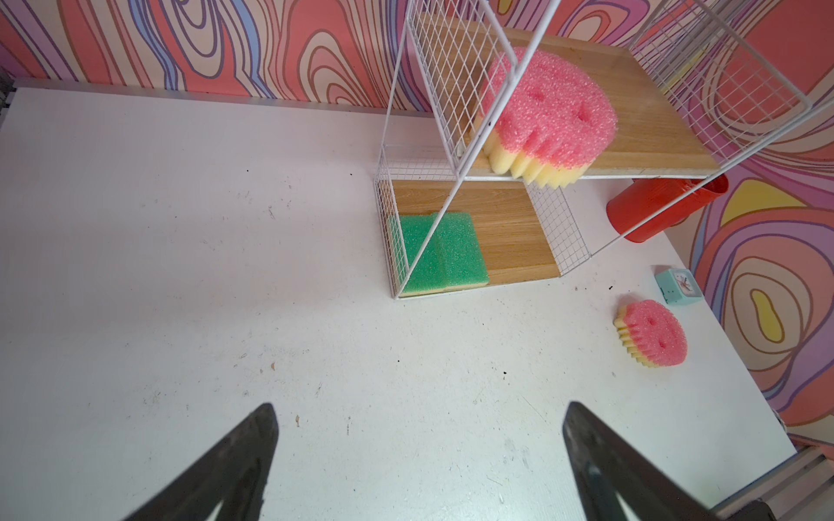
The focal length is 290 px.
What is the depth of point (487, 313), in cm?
44.1
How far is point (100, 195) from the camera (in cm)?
36.6
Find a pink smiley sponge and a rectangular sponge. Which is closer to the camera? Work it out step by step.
Pink smiley sponge: at (650, 330), depth ~ 46.3 cm
Rectangular sponge: at (450, 268), depth ~ 42.0 cm
Compare the depths: 42.0 < 46.3
Closer to the camera: rectangular sponge
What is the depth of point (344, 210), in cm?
45.2
